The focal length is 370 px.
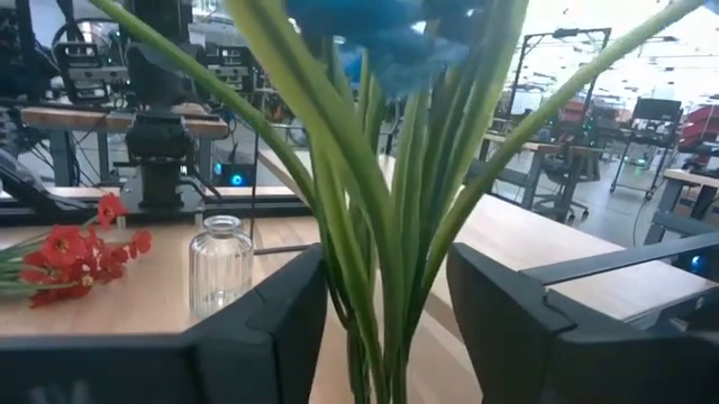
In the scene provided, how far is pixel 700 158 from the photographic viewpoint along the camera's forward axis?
100.94 inches

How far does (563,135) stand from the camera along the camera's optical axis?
2988 millimetres

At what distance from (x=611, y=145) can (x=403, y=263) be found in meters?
3.93

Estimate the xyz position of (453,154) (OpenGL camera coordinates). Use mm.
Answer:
(24, 12, -92)

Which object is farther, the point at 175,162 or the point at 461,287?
the point at 175,162

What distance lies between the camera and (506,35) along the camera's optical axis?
0.270 ft

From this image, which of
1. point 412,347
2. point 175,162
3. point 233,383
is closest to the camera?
point 233,383

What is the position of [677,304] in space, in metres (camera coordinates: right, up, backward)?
(0.167, -0.054, -0.187)

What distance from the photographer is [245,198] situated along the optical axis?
667mm

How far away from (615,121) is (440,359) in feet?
11.76

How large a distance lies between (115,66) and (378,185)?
391 millimetres

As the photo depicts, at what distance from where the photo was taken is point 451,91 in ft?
0.29

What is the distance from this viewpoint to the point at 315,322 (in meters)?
0.08

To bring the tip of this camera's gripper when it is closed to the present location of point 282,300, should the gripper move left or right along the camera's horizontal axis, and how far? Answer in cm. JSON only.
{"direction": "left", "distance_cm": 2.5}

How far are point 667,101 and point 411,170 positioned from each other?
12.857 feet

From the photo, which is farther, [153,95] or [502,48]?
[153,95]

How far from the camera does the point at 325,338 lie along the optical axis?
0.36 meters

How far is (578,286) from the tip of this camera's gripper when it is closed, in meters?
0.13

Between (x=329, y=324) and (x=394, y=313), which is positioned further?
(x=329, y=324)

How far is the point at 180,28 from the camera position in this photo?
385 mm

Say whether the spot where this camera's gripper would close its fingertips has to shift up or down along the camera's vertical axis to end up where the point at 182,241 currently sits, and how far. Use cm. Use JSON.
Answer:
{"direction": "down", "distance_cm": 4.0}

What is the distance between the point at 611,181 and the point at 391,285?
419.0cm

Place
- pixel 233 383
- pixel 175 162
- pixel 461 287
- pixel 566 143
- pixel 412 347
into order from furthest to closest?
1. pixel 566 143
2. pixel 175 162
3. pixel 412 347
4. pixel 461 287
5. pixel 233 383

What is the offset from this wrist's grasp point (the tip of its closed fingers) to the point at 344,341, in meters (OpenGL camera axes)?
(-0.024, -0.121, -0.248)

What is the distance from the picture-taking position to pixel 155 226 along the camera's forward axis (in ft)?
1.78

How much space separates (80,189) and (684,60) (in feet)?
13.04

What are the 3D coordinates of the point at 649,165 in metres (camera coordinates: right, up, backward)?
(2.658, 0.321, -3.262)
